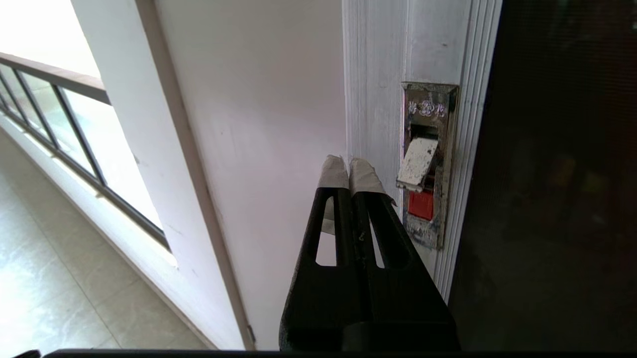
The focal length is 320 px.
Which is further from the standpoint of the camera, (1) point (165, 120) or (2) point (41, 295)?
(2) point (41, 295)

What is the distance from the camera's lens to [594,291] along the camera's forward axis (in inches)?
12.13

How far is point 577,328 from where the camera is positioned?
0.334m

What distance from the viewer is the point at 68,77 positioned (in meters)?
1.543

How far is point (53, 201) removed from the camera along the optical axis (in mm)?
3106

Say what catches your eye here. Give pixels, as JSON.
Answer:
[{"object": "small red latch", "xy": [422, 204]}]

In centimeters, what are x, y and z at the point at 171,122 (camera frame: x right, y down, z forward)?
(-35.8, -13.9, 77.1)

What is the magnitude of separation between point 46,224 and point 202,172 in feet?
9.524

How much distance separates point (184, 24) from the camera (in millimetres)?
606

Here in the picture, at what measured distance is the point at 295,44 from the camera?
18.00 inches

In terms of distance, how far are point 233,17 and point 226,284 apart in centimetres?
83.3

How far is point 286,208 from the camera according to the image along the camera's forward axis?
0.660 metres

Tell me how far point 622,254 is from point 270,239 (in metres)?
0.623

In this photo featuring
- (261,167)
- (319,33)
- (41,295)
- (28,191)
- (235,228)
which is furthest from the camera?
(28,191)

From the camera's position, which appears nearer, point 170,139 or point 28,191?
point 170,139

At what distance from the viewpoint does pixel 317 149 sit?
526mm

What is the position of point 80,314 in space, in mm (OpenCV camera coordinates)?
(-1454, 819, 1931)

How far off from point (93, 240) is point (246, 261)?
2.271 meters
